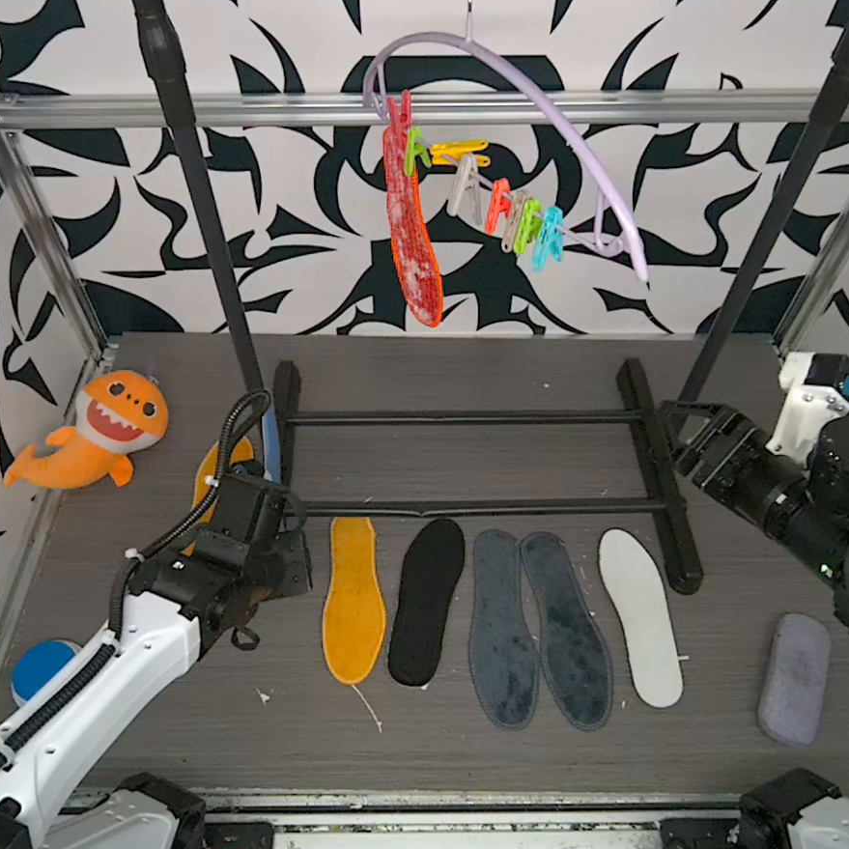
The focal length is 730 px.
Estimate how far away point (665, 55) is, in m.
0.913
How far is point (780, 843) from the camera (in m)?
0.656
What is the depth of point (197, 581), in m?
0.585
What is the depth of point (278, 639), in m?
0.916
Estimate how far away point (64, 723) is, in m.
0.461
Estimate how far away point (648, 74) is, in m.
0.931
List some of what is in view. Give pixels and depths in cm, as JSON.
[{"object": "black foam insole", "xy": [435, 561], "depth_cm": 97.9}, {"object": "orange shark plush toy", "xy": [123, 413], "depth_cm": 102.5}, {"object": "grey fabric case", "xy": [791, 694], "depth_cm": 83.5}]
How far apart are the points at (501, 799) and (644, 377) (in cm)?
66.0
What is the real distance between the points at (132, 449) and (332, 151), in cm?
50.8
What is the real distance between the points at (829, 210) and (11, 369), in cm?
120.9
